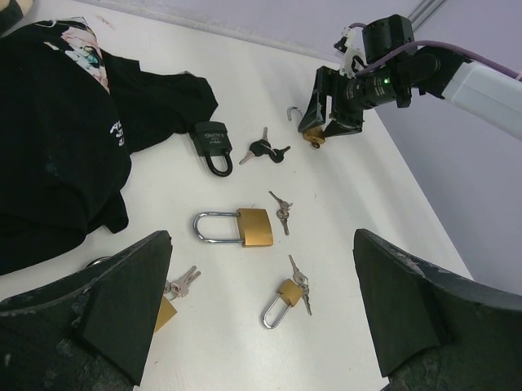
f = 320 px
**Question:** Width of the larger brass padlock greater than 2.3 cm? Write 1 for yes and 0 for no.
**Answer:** 1

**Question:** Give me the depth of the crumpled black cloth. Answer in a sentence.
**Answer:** It's about 27.2 cm away.

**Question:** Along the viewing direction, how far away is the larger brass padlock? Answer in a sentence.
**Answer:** The camera is 44.7 cm from the larger brass padlock.

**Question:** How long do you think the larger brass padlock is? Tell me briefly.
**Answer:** 11.2 cm or so.

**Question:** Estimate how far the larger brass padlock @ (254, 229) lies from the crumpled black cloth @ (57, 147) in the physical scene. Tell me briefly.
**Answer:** About 25.6 cm, straight-line.

